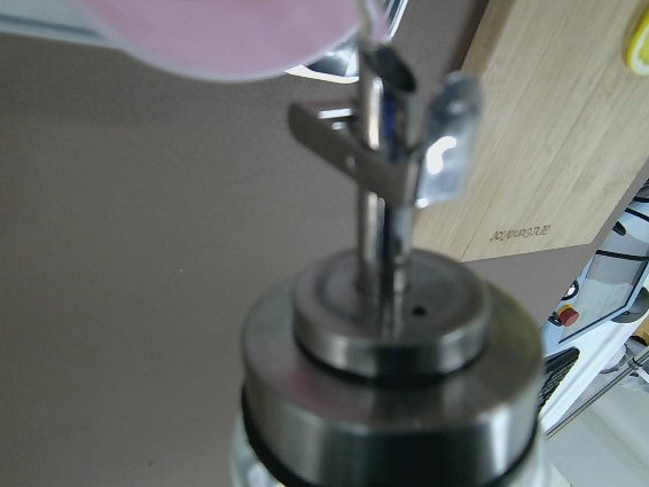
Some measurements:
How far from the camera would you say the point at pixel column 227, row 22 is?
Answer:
~11.6 cm
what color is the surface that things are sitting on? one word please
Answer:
brown
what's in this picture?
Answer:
a close-up of a bottle with a shiny metal pour spout, with a wooden board and part of something pink behind it on a brown surface.
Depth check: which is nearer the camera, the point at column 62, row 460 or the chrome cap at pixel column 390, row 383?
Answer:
the chrome cap at pixel column 390, row 383
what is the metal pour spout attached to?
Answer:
it's on top of a clear bottle with a wide metal cap.
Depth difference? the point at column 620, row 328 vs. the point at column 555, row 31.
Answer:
~81.9 cm
